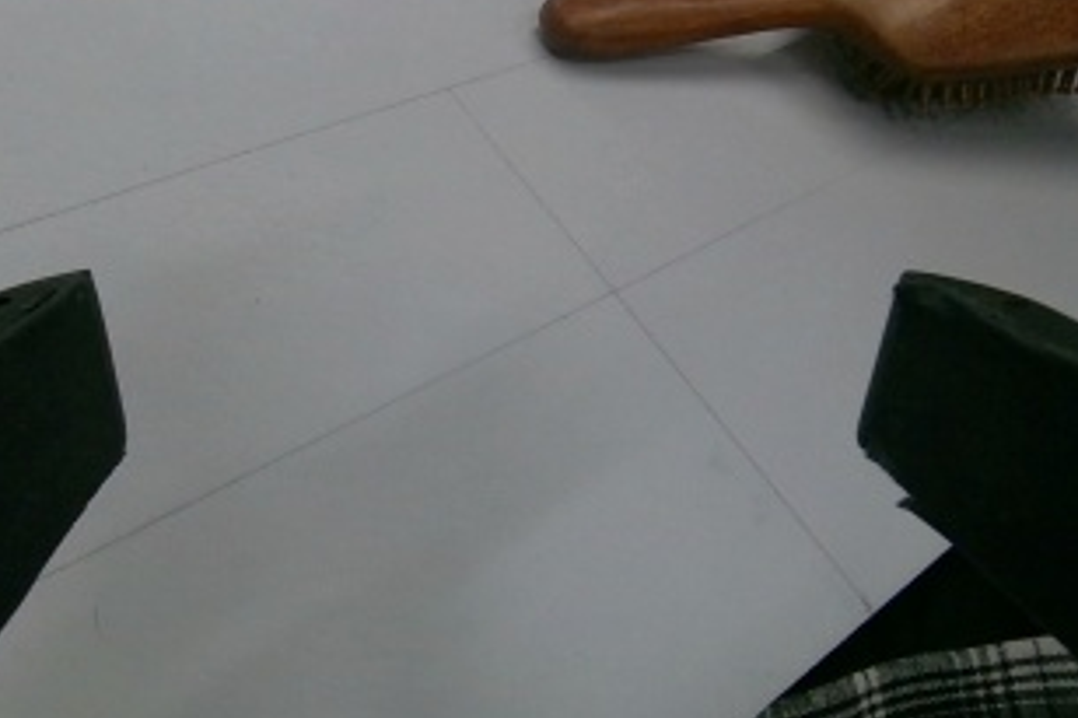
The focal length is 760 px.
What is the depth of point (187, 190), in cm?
21.8
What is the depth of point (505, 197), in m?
0.236
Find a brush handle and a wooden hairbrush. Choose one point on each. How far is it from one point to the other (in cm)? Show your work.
Brush handle: pixel (603, 19), depth ≈ 26.2 cm
Wooden hairbrush: pixel (974, 26), depth ≈ 25.4 cm
Offset in the image plane ≈ 12.4 cm
Depth offset = 26.2 - 25.4 = 0.8 cm
Distance = √(offset in the image plane² + depth offset²) = √(12.4² + 0.8²) = 12.4 cm
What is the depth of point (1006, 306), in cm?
7.3
